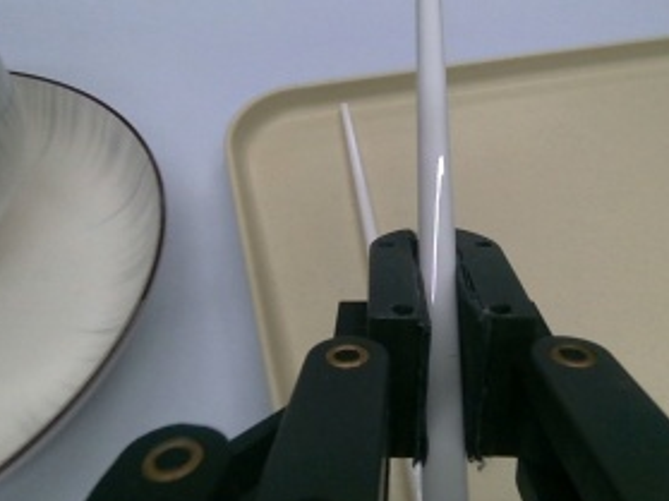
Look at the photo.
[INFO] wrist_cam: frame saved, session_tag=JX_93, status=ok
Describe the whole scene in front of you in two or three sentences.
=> My black gripper is holding a slender, glossy white stick over a beige tray, and a similar thin white stick lies on the tray behind it. To the left, a pale dish with a dark rim is partly in view. Everything rests on a light, bluish-white surface.
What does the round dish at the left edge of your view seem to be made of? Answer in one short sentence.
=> It seems to be made of glazed ceramic.
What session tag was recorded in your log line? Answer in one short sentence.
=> The session tag was JX_93.
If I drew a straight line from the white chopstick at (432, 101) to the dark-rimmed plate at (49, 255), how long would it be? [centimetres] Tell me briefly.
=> About 14.9 centimetres, straight-line.
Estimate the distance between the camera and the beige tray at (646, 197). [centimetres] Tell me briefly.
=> The camera is 21.3 centimetres from the beige tray at (646, 197).
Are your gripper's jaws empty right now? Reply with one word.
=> No
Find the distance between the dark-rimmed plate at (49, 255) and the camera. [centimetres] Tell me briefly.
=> About 19.2 centimetres from the camera.
